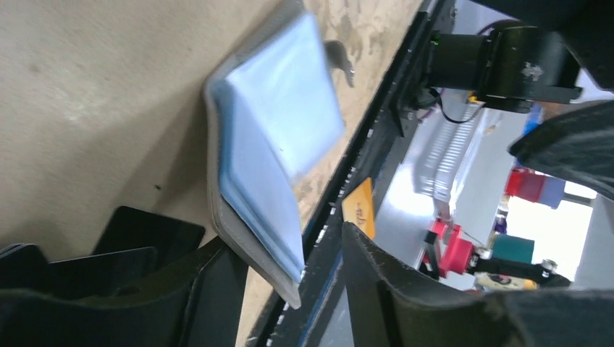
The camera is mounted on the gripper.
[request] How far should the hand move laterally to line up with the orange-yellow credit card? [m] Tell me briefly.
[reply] Approximately 0.057 m right.
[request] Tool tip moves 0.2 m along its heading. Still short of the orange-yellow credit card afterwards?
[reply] nope
